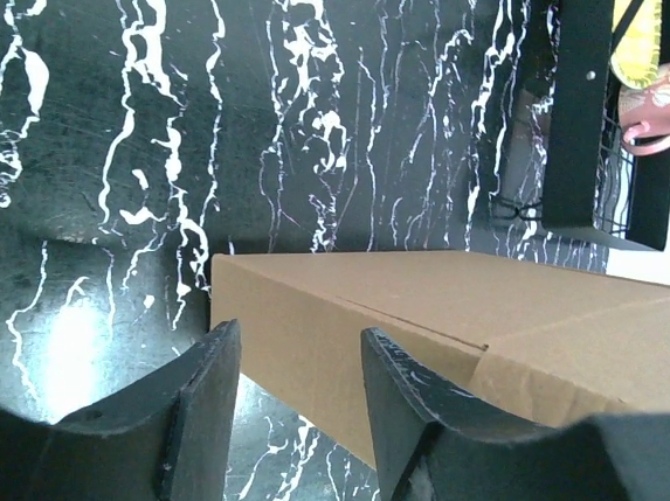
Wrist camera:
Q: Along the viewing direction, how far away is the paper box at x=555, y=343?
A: About 14.4 cm.
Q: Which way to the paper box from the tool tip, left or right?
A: Right.
